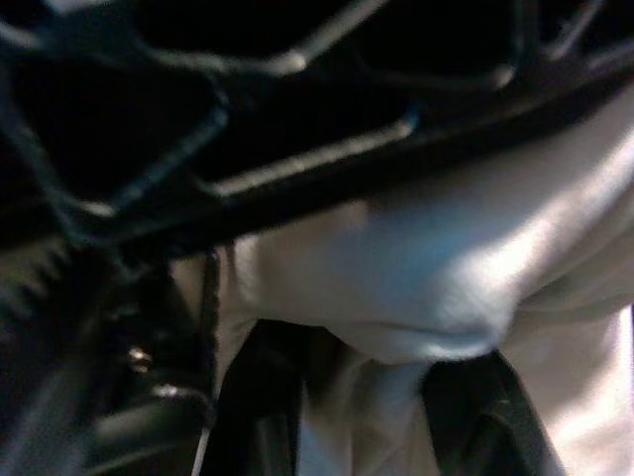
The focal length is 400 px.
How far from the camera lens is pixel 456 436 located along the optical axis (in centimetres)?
6.9

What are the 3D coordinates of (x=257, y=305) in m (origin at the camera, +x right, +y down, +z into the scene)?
(-0.010, 0.013, 0.069)

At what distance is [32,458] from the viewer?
0.084 metres

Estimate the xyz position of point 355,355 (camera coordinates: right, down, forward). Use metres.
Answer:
(0.007, 0.023, 0.077)

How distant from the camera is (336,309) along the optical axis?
5.8 cm

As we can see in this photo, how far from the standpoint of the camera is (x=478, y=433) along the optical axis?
0.215ft

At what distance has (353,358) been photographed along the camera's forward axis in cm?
7.7

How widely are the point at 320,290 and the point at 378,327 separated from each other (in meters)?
0.010

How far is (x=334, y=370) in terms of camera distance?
8.1 centimetres

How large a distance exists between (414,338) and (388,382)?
1.01 inches

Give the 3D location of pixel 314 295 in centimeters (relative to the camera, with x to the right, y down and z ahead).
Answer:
(-0.1, 0.9, 5.9)

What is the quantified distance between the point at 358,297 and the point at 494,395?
31 millimetres

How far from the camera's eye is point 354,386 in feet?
0.269

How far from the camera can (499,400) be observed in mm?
65

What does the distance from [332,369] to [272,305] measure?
23mm

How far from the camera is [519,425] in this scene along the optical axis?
0.062m

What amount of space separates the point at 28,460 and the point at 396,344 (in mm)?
81
